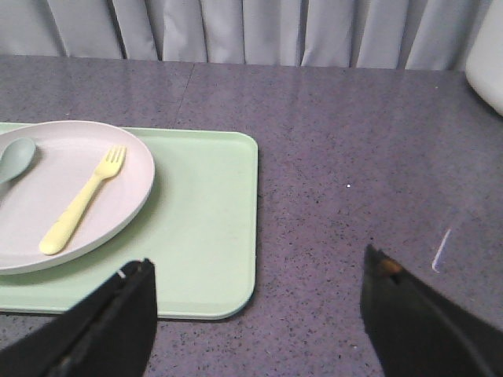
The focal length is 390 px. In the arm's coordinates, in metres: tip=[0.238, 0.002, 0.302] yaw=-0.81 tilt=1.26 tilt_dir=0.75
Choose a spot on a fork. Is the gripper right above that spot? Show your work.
Fork: at (82, 199)
Where the gripper would land: below the image
Offset right in the image ≈ -0.184 m
Offset up in the image ≈ 0.242 m
Image right, in the arm's axes = (cos(yaw), sin(yaw)) = (cos(-0.81), sin(-0.81)) = (0.689, -0.724)
Image up, in the arm's axes = (-sin(yaw), cos(yaw)) = (0.724, 0.689)
Move = offset right × image right + offset up × image up = -0.184 × (0.689, -0.724) + 0.242 × (0.724, 0.689) = (0.048, 0.300) m
New position = tip + move = (0.238, 0.002) + (0.048, 0.300) = (0.286, 0.302) m
Distance to move = √(0.048² + 0.300²) = 0.304 m
Lined up (within 0.02 m)? 0.304 ≥ 0.02, so no
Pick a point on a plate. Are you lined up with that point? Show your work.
Plate: at (55, 177)
Where the gripper would land: below the image
Offset right in the image ≈ -0.227 m
Offset up in the image ≈ 0.281 m
Image right, in the arm's axes = (cos(yaw), sin(yaw)) = (cos(-0.81), sin(-0.81)) = (0.689, -0.724)
Image up, in the arm's axes = (-sin(yaw), cos(yaw)) = (0.724, 0.689)
Move = offset right × image right + offset up × image up = -0.227 × (0.689, -0.724) + 0.281 × (0.724, 0.689) = (0.047, 0.358) m
New position = tip + move = (0.238, 0.002) + (0.047, 0.358) = (0.285, 0.360) m
Distance to move = √(0.047² + 0.358²) = 0.361 m
Lined up (within 0.02 m)? 0.361 ≥ 0.02, so no
